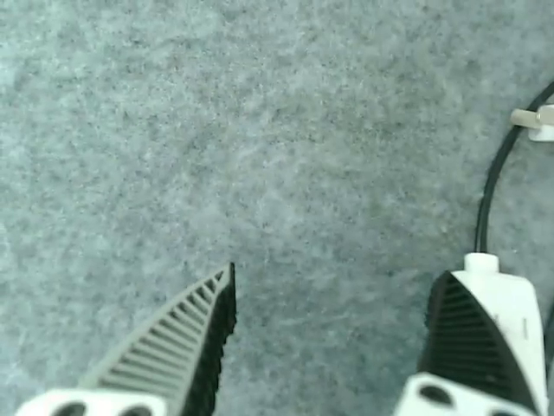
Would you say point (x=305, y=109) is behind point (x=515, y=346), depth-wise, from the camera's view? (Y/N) Y
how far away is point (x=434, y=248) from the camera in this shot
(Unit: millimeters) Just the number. 157
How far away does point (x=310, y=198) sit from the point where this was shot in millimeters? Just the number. 156
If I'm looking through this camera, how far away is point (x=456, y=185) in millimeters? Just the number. 163
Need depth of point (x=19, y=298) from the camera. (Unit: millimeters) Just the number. 141
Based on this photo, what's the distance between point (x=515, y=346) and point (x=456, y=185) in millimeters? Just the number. 64
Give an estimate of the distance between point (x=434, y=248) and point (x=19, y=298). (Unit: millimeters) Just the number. 157
